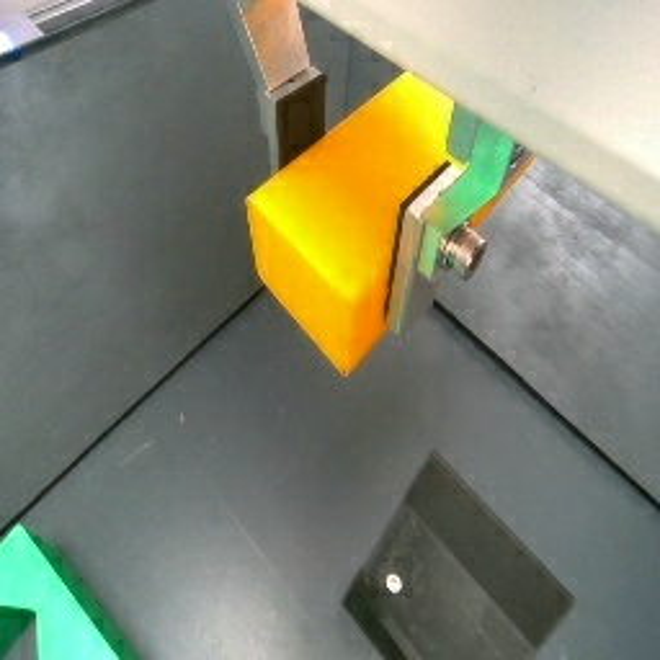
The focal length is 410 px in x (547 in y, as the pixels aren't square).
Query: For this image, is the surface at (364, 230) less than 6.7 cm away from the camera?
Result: No.
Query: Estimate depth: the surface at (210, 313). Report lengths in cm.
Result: Approximately 38.1 cm.
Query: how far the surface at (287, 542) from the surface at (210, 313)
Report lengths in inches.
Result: It's about 6.7 in.
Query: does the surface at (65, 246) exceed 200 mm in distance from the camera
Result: Yes.
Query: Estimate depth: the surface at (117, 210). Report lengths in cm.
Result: Looks like 32.9 cm.
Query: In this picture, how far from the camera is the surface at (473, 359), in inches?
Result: About 15.7 in from the camera.
